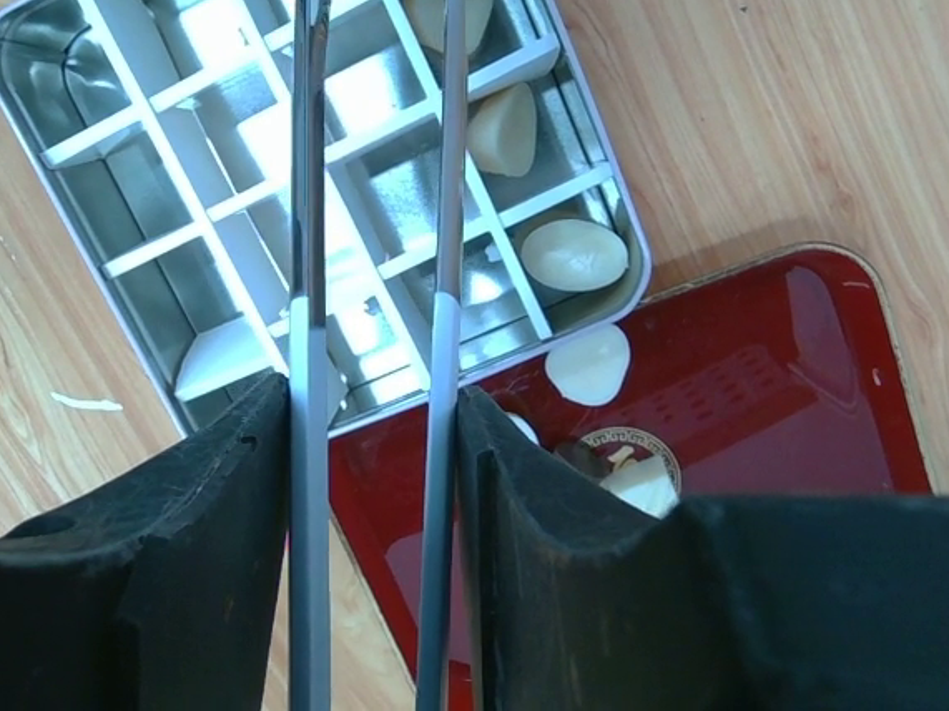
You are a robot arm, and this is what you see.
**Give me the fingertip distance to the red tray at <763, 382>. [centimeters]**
22.0cm

